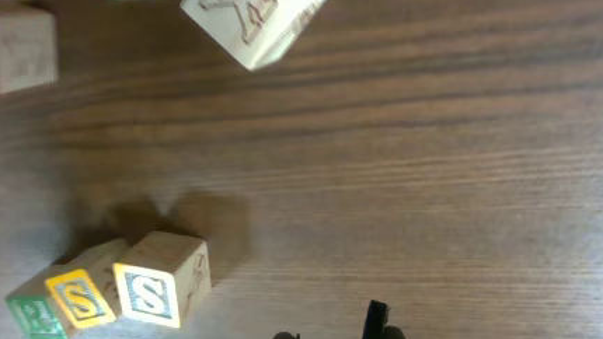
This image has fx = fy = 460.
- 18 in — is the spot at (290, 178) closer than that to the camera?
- yep
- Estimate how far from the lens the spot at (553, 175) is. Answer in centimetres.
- 16.0 cm
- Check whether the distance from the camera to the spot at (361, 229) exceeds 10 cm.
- yep
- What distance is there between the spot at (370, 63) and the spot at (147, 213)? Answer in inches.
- 5.2 in
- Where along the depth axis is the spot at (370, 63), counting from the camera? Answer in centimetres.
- 16.6 cm
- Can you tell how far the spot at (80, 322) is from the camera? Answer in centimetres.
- 22.5 cm
